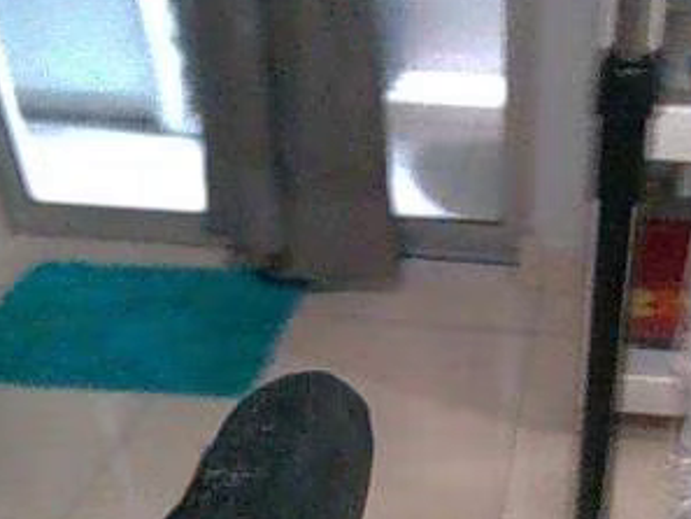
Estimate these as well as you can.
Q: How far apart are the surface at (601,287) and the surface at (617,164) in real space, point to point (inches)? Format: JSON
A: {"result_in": 2.9}
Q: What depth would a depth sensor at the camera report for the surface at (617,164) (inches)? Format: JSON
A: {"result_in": 17.8}
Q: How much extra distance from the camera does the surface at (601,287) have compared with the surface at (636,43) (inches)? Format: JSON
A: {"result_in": 2.7}
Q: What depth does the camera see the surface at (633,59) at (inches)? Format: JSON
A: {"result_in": 16.8}
